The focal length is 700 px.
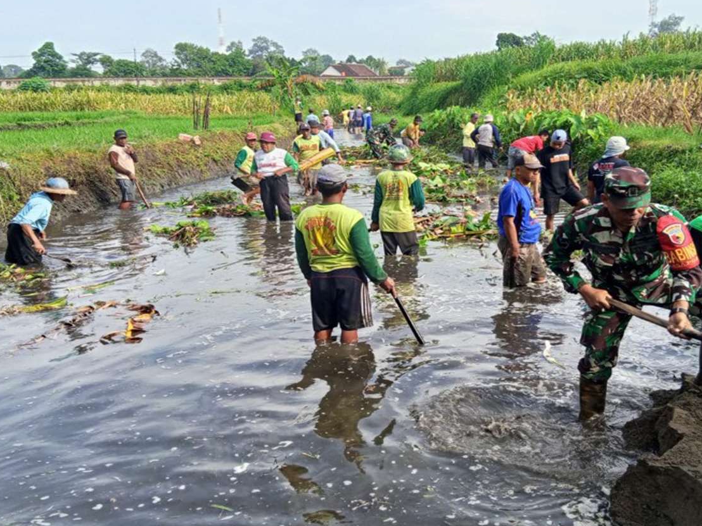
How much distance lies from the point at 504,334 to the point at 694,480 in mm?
3562

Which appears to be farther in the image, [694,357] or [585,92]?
[585,92]

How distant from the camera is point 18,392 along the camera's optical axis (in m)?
6.14

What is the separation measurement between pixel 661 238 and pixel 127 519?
360 cm

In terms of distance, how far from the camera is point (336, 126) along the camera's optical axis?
2117 inches

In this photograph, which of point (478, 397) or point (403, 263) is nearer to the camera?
point (478, 397)

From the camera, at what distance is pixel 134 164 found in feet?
54.9

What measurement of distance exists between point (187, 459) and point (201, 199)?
12.1m

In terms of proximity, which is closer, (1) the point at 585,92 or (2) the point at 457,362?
(2) the point at 457,362

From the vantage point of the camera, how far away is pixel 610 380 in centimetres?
569

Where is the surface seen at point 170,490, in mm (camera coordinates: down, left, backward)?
(1431, 1127, -4437)

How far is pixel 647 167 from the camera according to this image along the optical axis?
47.2 feet

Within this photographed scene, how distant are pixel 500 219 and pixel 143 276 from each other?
537 cm

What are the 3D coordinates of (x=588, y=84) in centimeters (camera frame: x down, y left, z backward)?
(-718, -956, -2746)

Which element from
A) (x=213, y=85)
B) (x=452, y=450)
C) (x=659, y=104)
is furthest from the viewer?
(x=213, y=85)

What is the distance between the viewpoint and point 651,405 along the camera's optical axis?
5183 millimetres

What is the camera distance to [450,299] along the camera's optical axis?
8.48 meters

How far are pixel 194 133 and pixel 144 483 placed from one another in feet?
70.8

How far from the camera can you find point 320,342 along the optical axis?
20.3ft

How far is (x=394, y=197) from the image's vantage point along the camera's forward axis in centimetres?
914

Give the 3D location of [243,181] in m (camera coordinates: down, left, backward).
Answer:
(-1.72, 2.25, -14.79)

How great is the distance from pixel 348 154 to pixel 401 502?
23.4 metres

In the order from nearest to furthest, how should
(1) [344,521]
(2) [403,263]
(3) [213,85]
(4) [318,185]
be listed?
(1) [344,521]
(4) [318,185]
(2) [403,263]
(3) [213,85]
